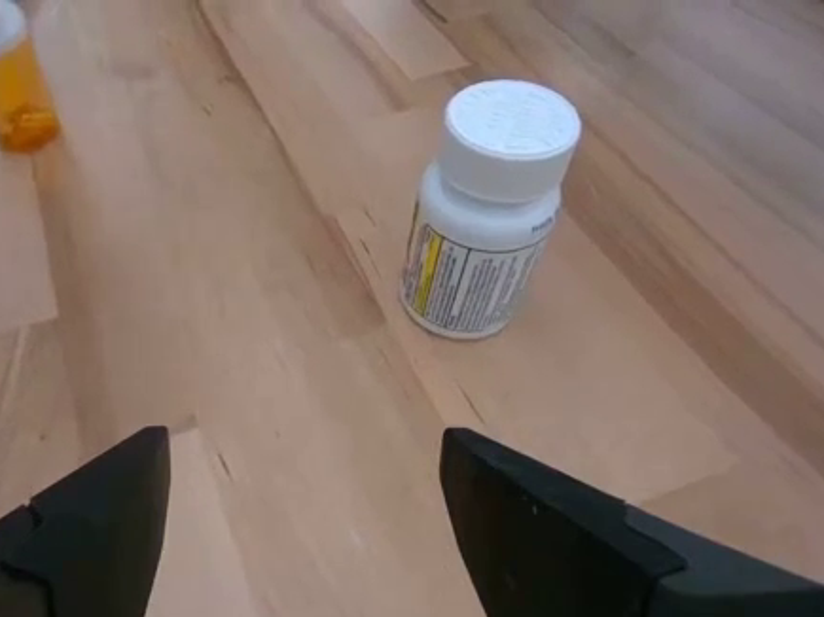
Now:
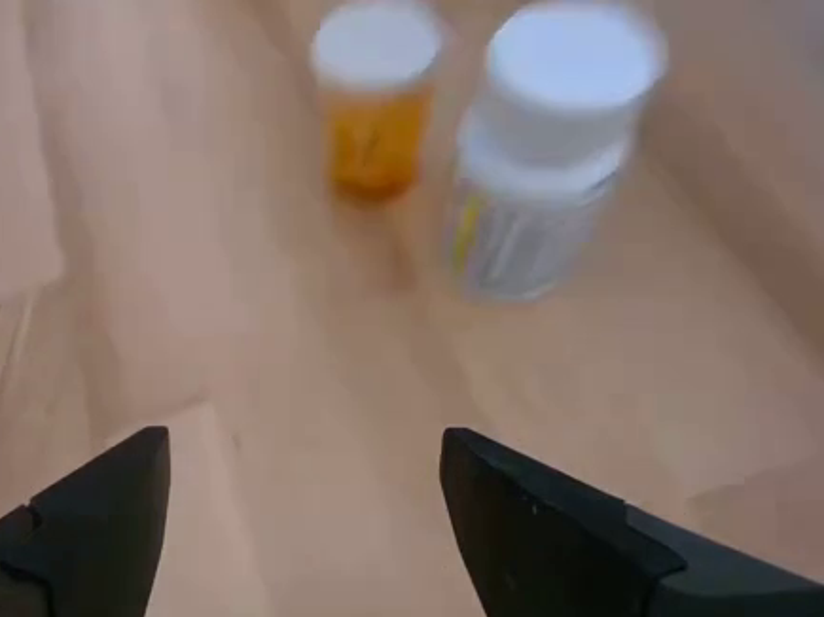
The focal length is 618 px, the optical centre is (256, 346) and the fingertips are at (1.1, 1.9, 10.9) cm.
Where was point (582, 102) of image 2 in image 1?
[524, 152]
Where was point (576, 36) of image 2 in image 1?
[515, 101]
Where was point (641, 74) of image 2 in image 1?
[569, 131]
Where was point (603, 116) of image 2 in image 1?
[542, 164]
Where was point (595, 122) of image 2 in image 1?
[536, 168]
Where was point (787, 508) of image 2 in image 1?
[720, 513]
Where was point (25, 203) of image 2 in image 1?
[20, 252]
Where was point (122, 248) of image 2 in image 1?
[114, 292]
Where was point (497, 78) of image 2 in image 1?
[453, 132]
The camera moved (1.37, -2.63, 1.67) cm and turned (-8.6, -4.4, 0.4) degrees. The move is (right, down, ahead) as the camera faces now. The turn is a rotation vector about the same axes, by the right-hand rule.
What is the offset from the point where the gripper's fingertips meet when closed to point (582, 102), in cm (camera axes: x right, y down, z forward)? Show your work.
In image 1: (524, 152)
Lens distortion: small
With the camera's turn undone = (524, 152) rotated by (8.6, 4.4, -0.4) degrees = (600, 32)
Parallax in y = 32 - 102 = -70 px
Pixels from centre = 32 - 346 = -314 px
Depth = (focal length * move down - pixels from centre * move ahead) / parallax = (618 * (-2.63) - (-314) * 1.67) / (-70) = (-1625.34 - (-524.38)) / (-70) = -1100.96 / (-70) = 15.7 cm
Right of the camera ≈ 8.4 cm
Down from the camera ≈ -6.3 cm
From the fingertips = (right, down, depth) - fingertips = (8.4, -6.3, 15.7) - (1.1, 1.9, 10.9) = (7.3, -8.2, 4.8) cm
Between the fingers? no
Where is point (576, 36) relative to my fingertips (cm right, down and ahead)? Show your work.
In image 1: (515, 101)
Lens distortion: small
With the camera's turn undone = (515, 101) rotated by (8.6, 4.4, -0.4) degrees = (594, -29)
Parallax in y = -29 - 36 = -65 px
Pixels from centre = -29 - 346 = -375 px
Depth = (focal length * move down - pixels from centre * move ahead) / parallax = (618 * (-2.63) - (-375) * 1.67) / (-65) = (-1625.34 - (-626.25)) / (-65) = -999.09 / (-65) = 15.4 cm
Right of the camera = (x - centre x) * depth / focal length = (576 - 256) * 15.4 / 618 = 8.0 cm
Down from the camera = (y - centre y) * depth / focal length = (36 - 346) * 15.4 / 618 = -7.7 cm
From the fingertips = (right, down, depth) - fingertips = (8.0, -7.7, 15.4) - (1.1, 1.9, 10.9) = (6.9, -9.6, 4.5) cm
Between the fingers? no
